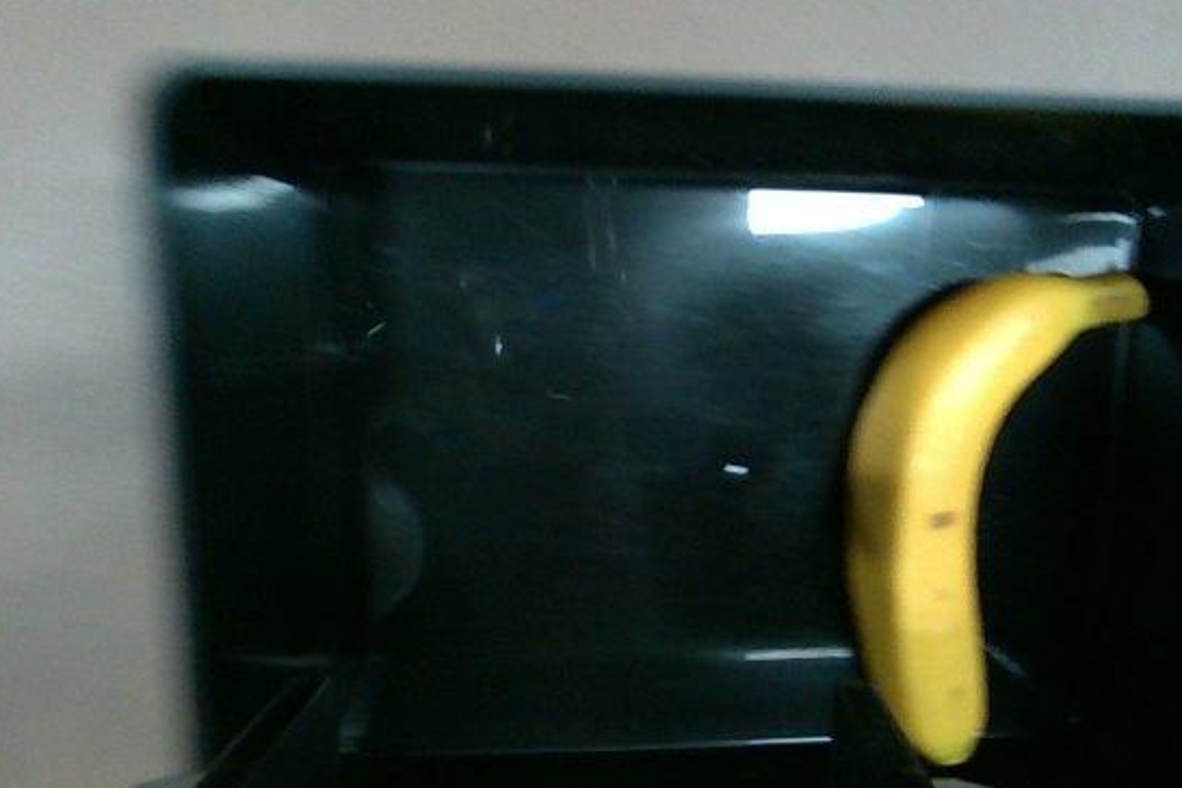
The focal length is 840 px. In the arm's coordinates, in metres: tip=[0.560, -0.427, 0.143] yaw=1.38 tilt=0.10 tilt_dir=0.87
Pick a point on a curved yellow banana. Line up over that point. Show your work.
Curved yellow banana: pixel (944, 390)
Where the gripper would land: (573, 525)
Error right in the image ≈ 0.123 m
Error up in the image ≈ 0.050 m
Image right, in the arm's axes = (cos(yaw), sin(yaw)) = (cos(1.38), sin(1.38)) = (0.190, 0.982)
Image up, in the arm's axes = (-sin(yaw), cos(yaw)) = (-0.982, 0.190)
Move = error right × image right + error up × image up = 0.123 × (0.190, 0.982) + 0.050 × (-0.982, 0.190) = (-0.026, 0.130) m
Goal = tip + move = (0.560, -0.427) + (-0.026, 0.130) = (0.534, -0.297) m
Length of the move = √((-0.026)² + 0.130²) = 0.133 m
Already lined up (within 0.02 m)? 0.133 ≥ 0.02, so no
